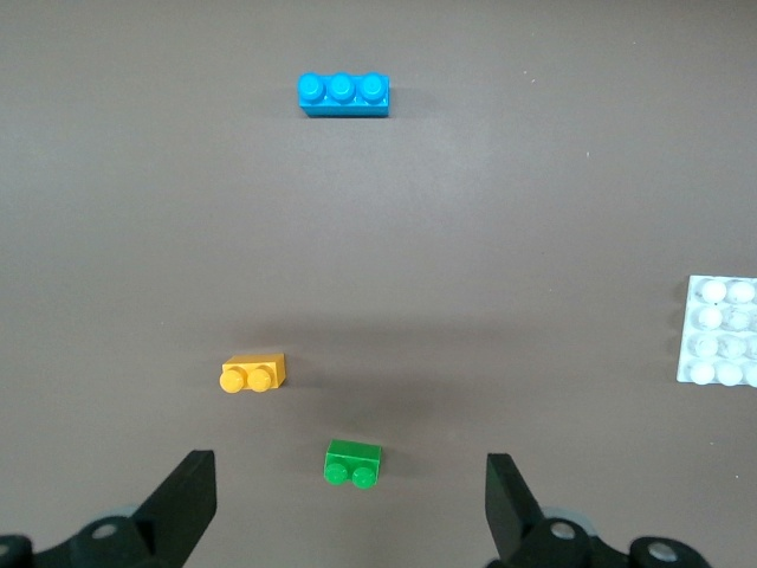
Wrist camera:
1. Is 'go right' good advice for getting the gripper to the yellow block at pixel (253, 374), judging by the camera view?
no
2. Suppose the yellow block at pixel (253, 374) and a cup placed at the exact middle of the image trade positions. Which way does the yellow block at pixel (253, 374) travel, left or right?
right
